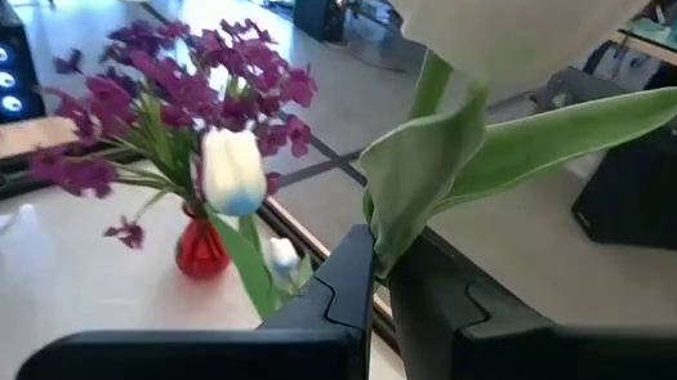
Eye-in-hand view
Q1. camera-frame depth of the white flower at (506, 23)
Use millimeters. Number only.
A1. 74

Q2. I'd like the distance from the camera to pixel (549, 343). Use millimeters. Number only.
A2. 39

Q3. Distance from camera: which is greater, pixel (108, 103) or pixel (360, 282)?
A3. pixel (108, 103)

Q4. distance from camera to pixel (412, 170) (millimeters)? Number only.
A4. 91

